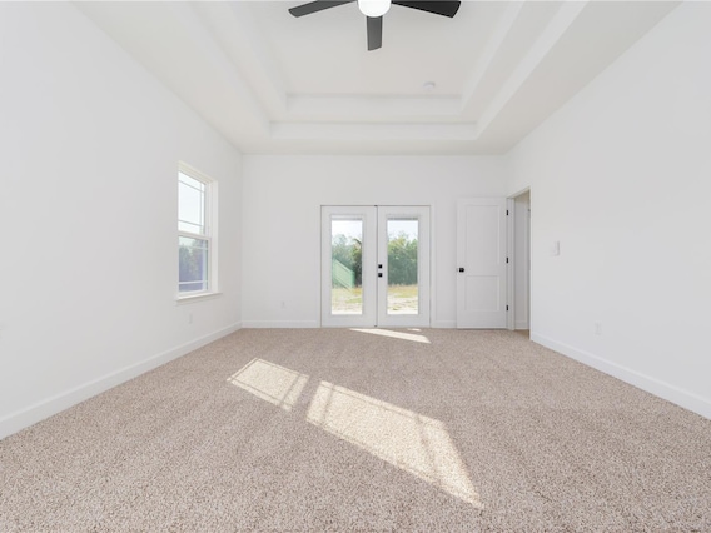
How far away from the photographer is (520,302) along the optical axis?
16.7ft

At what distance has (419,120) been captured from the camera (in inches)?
172

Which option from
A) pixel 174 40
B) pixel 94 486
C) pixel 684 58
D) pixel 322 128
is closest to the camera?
pixel 94 486

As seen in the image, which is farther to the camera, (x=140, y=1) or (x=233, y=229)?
(x=233, y=229)

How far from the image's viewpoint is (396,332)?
4.86 m

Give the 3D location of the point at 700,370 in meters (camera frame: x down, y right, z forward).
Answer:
(0.66, 2.19, 2.01)

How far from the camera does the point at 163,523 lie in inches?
48.7

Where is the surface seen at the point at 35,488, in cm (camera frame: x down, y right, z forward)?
(91, -131, 145)

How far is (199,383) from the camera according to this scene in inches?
107

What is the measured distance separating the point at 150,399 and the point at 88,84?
225 cm

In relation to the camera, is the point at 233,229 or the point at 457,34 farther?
the point at 233,229

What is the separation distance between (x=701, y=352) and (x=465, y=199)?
3.45 metres

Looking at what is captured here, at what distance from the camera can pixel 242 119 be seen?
159 inches

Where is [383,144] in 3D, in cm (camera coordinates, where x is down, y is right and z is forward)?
(-173, 41, 474)

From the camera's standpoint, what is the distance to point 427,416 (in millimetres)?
2063

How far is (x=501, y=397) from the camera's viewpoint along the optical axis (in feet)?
7.67

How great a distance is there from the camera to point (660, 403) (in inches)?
85.1

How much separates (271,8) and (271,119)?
1755 mm

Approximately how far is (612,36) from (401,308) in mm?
3932

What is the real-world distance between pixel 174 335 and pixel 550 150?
4.60m

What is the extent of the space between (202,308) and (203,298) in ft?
0.39

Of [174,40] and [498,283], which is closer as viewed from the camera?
[174,40]

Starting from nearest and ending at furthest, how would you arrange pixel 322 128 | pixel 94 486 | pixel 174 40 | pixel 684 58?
pixel 94 486 → pixel 684 58 → pixel 174 40 → pixel 322 128
